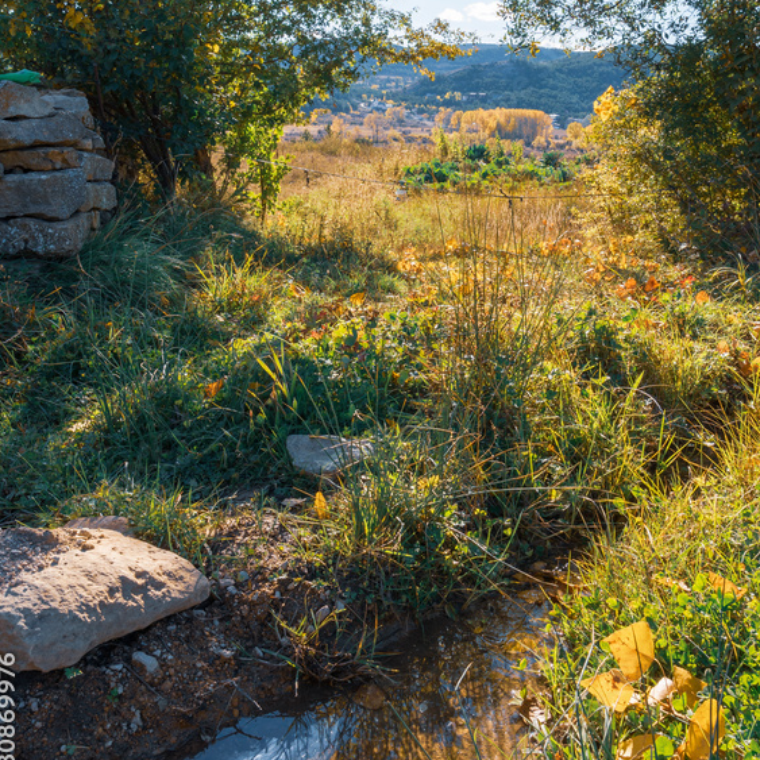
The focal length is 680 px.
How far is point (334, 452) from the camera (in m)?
3.039
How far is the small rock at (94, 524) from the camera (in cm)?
261.5
